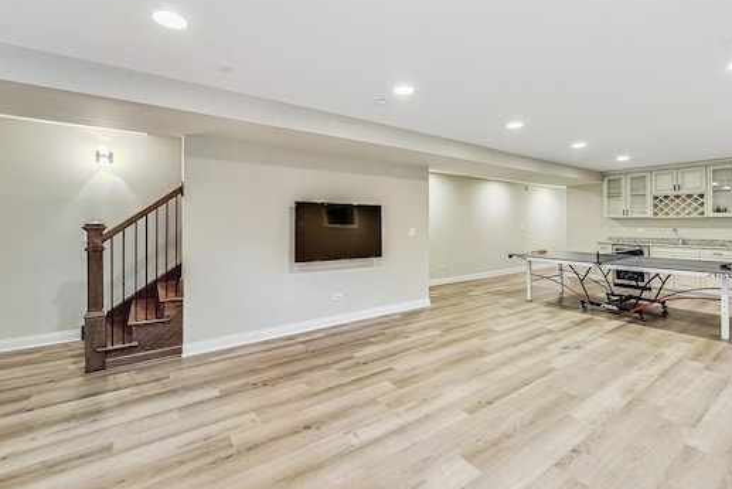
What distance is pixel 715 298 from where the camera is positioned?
5475 millimetres

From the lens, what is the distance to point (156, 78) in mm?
2743

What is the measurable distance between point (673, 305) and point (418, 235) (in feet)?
14.0

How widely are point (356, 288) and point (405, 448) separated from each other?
114 inches

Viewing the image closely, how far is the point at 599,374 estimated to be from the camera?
3.06 m

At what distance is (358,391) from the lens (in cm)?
287

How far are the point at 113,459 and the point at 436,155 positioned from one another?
4240mm

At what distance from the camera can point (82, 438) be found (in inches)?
91.7

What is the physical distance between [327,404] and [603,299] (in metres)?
5.53

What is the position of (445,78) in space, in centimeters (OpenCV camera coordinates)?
(64, -132, 274)

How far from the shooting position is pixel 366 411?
2575 mm

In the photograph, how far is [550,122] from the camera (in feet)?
12.8

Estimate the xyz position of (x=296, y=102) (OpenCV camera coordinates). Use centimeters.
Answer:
(-65, -134, 329)

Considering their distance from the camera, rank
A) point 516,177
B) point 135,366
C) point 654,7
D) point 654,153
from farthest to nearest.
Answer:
1. point 516,177
2. point 654,153
3. point 135,366
4. point 654,7

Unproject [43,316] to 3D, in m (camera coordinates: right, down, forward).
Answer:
(-3.70, 0.82, 4.15)

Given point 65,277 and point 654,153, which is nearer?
point 65,277

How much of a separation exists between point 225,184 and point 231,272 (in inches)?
38.4

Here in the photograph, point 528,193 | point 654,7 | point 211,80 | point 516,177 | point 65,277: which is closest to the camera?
point 654,7

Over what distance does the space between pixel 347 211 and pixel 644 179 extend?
6.38 meters

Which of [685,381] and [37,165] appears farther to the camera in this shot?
[37,165]

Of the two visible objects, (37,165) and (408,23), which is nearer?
(408,23)

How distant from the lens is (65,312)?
426 cm

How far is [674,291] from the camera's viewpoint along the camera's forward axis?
6.03 metres
